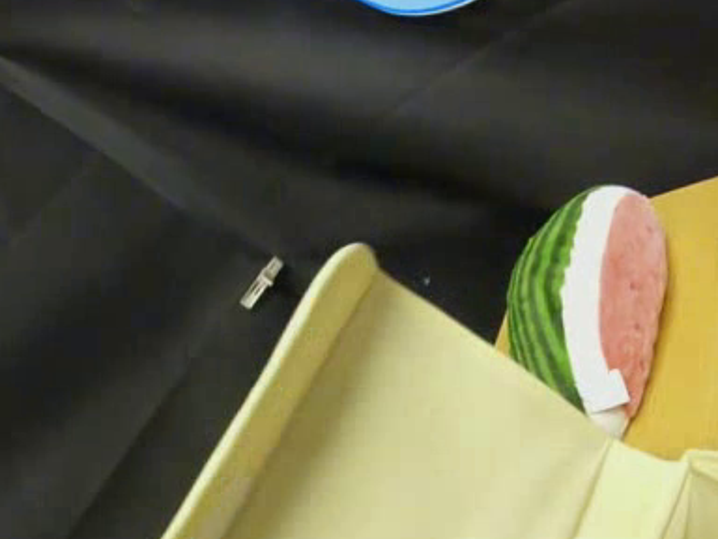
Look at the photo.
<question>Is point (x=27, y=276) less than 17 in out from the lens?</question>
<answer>no</answer>
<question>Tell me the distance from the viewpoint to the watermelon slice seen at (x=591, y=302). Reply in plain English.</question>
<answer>Somewhere near 19.6 in.</answer>
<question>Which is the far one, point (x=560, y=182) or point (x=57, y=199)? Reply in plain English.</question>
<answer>point (x=57, y=199)</answer>
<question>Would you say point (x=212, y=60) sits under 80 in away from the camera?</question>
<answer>yes</answer>
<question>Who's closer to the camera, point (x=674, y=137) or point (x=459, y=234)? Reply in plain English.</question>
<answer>Point (x=674, y=137) is closer.</answer>
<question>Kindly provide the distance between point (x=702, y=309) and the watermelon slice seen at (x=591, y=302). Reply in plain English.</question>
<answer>Roughly 5.8 in.</answer>
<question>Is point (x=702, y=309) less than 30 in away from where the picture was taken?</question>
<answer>yes</answer>
